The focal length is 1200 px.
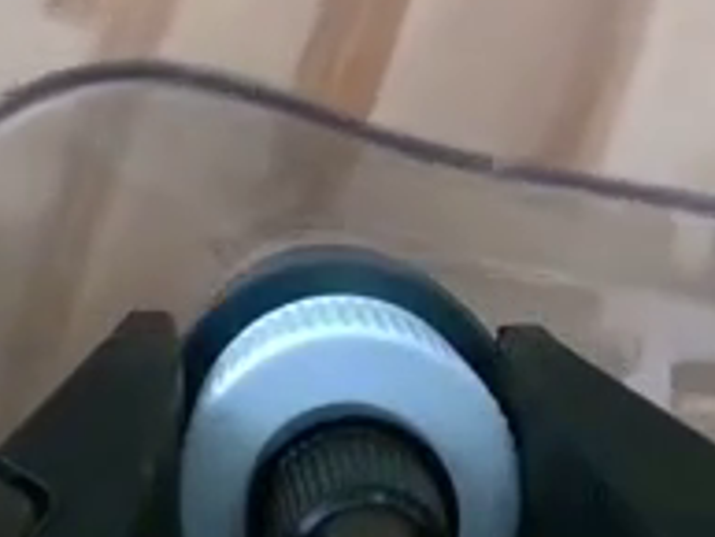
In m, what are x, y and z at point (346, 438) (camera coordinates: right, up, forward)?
(-0.001, -0.012, 0.087)

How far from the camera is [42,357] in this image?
0.24m

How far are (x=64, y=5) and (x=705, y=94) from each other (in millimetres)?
128

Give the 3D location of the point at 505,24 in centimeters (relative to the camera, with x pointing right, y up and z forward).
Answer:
(2.8, 4.7, 23.1)

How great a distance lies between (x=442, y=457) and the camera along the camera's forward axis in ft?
0.30

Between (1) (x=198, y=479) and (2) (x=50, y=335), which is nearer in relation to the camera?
(1) (x=198, y=479)

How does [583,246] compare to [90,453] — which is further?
[583,246]

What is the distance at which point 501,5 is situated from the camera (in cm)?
23.2

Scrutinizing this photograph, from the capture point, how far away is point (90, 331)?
0.24m

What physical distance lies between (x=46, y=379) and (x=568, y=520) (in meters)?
0.17

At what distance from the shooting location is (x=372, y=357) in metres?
0.09

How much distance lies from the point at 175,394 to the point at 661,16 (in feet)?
0.55

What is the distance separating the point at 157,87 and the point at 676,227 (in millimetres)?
104

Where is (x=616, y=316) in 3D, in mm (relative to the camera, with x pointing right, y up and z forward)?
(47, -9, 227)

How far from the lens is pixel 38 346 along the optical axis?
23.9cm

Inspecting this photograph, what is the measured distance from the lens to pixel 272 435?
3.48 inches

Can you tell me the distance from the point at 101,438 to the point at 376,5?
16.8 centimetres

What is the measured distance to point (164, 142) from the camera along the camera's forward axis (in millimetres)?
238

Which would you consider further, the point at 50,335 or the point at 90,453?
the point at 50,335

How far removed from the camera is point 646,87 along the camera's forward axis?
0.23m
